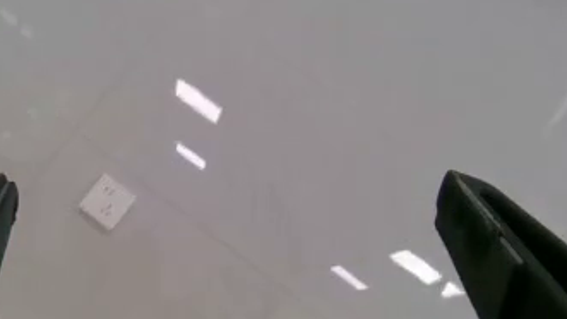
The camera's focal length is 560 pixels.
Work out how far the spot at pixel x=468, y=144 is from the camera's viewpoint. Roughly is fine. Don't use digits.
One hundred twenty-seven centimetres.
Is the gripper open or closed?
Open
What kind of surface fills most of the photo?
A plain, shiny grey-white surface
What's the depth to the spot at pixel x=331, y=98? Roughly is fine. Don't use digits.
One hundred twenty-five centimetres.
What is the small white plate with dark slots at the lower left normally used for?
It looks like an electrical outlet, which is used for plugging in devices to get power.
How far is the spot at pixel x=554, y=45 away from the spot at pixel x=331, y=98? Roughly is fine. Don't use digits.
Fifty-one centimetres.
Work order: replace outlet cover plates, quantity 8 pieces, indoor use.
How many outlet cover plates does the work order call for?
The work order calls for 8 outlet cover plates.
